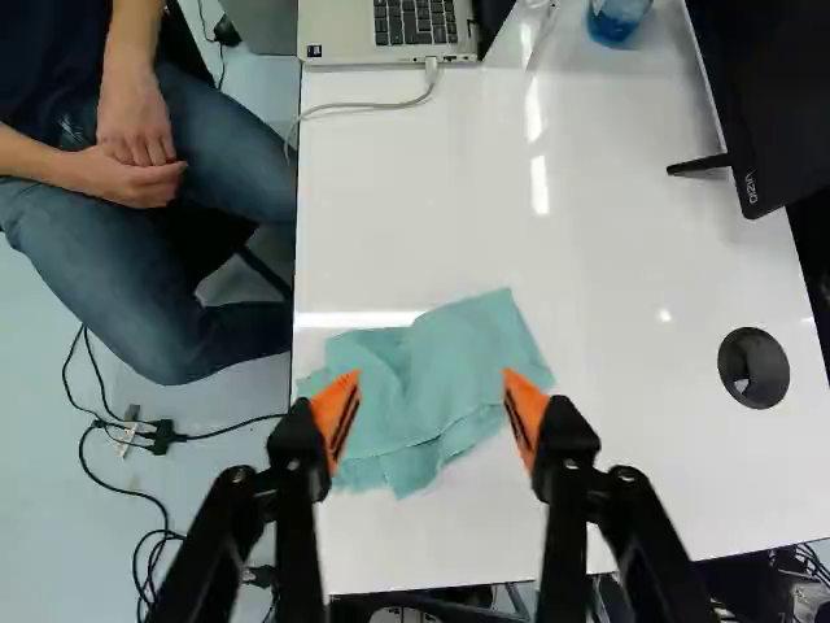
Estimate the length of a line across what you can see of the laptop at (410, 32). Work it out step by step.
Physical span ~ 24.4 cm
Edges: (297, 32), (497, 32)
Span in the image = 497 - 297 = 200 px
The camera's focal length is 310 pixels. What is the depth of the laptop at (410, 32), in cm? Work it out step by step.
Distance = focal length * physical span / span in the image = 310 * 24.4 / 200 = 37.8 cm
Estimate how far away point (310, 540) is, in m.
0.10
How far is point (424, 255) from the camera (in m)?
0.34
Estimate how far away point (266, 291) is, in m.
1.12
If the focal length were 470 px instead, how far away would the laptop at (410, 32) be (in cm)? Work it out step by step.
Distance = focal length * physical span / span in the image = 470 * 24.4 / 200 = 57.3 cm
